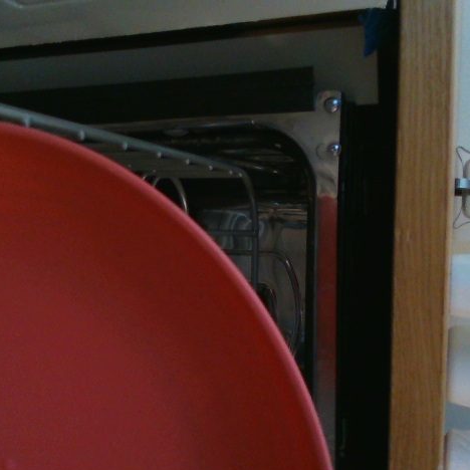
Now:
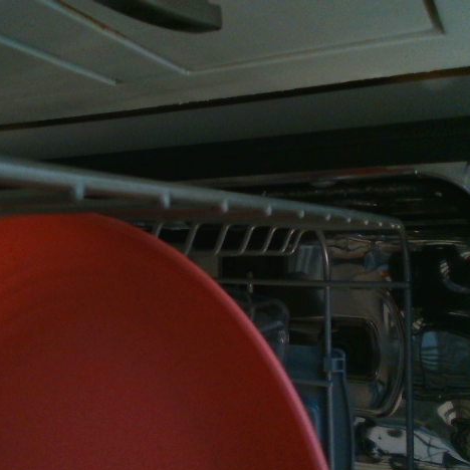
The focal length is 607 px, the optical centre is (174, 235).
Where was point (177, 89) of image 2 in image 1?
[22, 27]
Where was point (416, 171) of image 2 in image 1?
[252, 121]
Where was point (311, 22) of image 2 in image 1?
out of view
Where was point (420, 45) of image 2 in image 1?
out of view
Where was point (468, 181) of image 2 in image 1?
[297, 131]
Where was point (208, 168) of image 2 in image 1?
[69, 113]
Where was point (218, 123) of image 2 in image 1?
[82, 69]
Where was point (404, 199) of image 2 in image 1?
[248, 150]
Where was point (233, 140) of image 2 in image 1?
[93, 86]
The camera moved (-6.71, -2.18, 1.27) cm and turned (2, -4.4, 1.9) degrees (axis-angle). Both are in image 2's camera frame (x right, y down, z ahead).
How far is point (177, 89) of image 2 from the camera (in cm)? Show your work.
Same point in image 1: (22, 27)
Lens distortion: small
Corrected for the turn = (22, 27) rotated by (-2, 4.4, -1.9) degrees = (66, 58)
Shift in x = 66 − 177 = -111 px
Pixels from centre = 66 − 174 = -108 px
Depth = (focal length × move right − pixels from centre × move ahead) ÷ shift = (607 × (-6.71) − (-108) × 1.27) ÷ (-111) = (-4072.97 − (-137.16)) ÷ (-111) = -3935.81 ÷ (-111) = 35.5 cm
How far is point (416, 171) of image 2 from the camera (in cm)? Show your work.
Same point in image 1: (252, 121)
Lens distortion: small
Corrected for the turn = (252, 121) rotated by (-2, 4.4, -1.9) degrees = (296, 138)
Shift in x = 296 − 416 = -120 px
Pixels from centre = 296 − 174 = 122 px
Depth = (focal length × move right − pixels from centre × move ahead) ÷ shift = (607 × (-6.71) − 122 × 1.27) ÷ (-120) = (-4072.97 − 154.94) ÷ (-120) = -4227.91 ÷ (-120) = 35.2 cm
